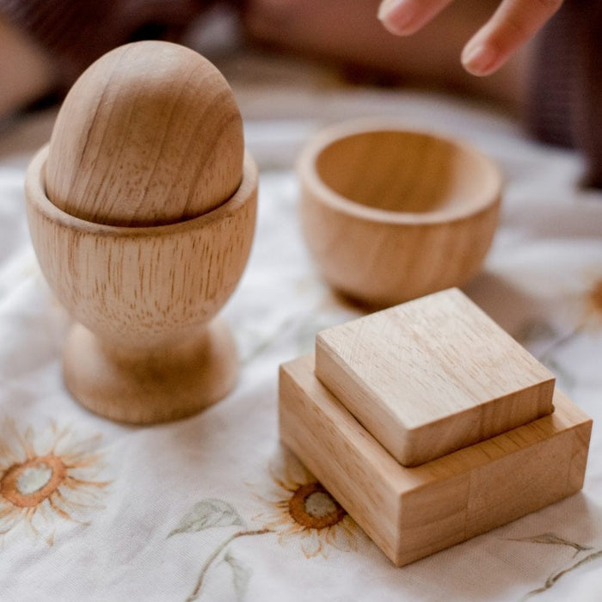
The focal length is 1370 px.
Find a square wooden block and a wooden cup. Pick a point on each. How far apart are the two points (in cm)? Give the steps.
Square wooden block: at (432, 484), depth ≈ 29.9 cm
Wooden cup: at (144, 302), depth ≈ 31.7 cm
Offset in the image plane ≈ 7.6 cm
Depth offset = 31.7 - 29.9 = 1.8 cm
Total distance = √(offset in the image plane² + depth offset²) = √(7.6² + 1.8²) = 7.8 cm
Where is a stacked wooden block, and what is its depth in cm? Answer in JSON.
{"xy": [432, 426], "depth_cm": 29.8}
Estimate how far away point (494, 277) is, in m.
0.40
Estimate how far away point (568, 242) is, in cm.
41.7
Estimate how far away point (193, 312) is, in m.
0.33
